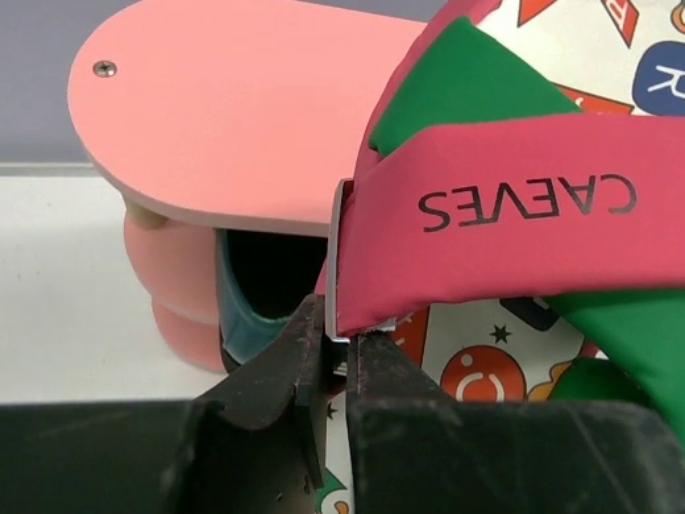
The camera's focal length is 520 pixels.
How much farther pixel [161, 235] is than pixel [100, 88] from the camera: fifteen centimetres.
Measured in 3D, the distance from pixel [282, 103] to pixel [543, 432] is thirty centimetres.
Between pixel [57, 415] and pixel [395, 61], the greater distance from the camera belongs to pixel [395, 61].
